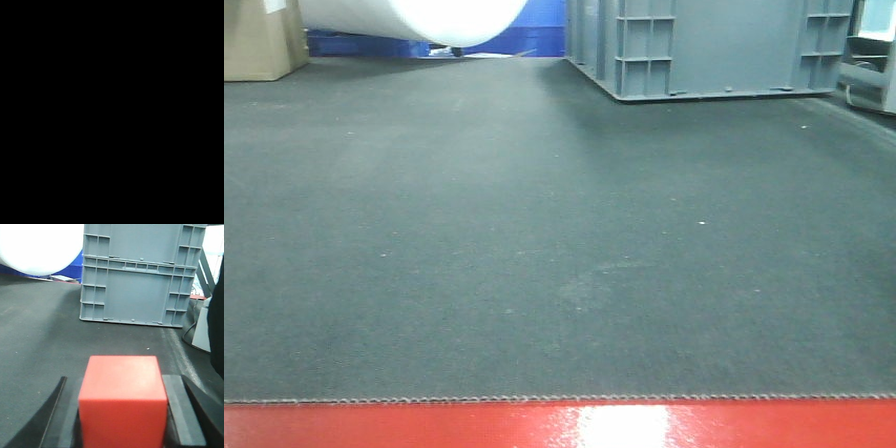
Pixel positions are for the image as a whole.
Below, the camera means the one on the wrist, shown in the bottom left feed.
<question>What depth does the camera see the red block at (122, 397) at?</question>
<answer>Roughly 3 in.</answer>
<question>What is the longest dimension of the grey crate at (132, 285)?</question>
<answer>Around 15 in, longest side.</answer>
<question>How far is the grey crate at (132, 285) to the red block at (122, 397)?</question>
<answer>They're about 29 in apart.</answer>
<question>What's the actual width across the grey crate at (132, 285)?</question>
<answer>I'd put it at 9 in.</answer>
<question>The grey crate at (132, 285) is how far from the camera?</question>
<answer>Maybe 32 in.</answer>
